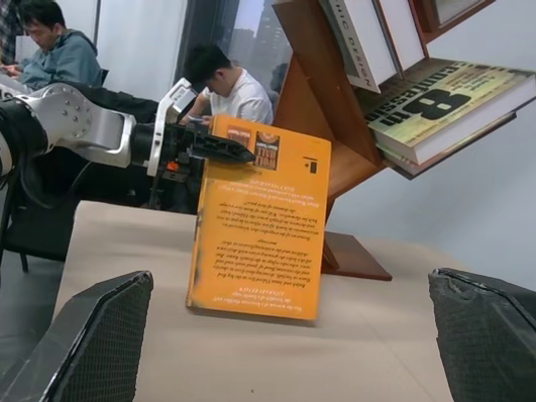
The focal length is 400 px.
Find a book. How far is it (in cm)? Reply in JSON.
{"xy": [261, 209], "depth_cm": 49.6}
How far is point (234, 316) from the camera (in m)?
0.475
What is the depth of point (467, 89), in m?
0.482
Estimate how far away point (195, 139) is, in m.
0.470
